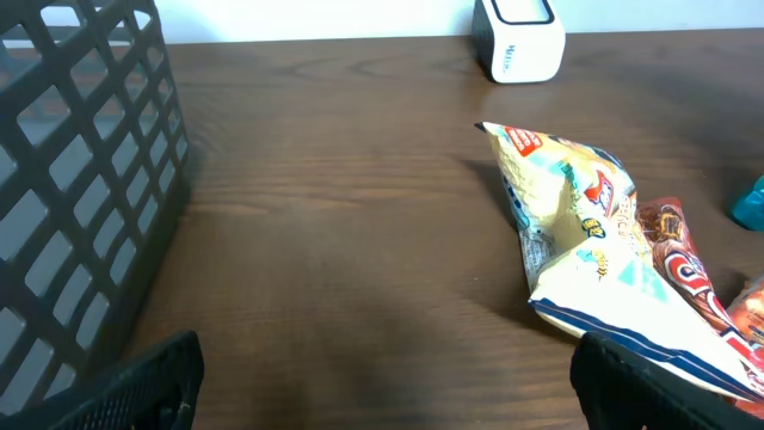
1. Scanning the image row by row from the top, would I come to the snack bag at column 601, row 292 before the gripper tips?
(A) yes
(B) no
A
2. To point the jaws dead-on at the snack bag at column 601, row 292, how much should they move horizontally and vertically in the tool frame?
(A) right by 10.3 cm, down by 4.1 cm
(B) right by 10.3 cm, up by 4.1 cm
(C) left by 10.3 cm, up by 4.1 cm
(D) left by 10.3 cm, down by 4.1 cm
A
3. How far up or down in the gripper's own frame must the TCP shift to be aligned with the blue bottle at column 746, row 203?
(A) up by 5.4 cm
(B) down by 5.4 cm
B
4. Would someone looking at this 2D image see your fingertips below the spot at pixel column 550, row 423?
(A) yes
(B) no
B
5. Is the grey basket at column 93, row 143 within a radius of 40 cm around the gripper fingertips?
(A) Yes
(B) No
A
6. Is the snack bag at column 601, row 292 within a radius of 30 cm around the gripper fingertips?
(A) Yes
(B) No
A
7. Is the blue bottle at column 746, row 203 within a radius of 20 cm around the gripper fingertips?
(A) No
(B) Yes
A
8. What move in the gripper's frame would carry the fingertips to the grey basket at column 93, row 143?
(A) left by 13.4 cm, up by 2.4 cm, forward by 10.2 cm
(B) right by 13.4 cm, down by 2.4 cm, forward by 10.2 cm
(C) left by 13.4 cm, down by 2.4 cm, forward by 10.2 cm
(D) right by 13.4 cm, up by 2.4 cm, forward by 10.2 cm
A
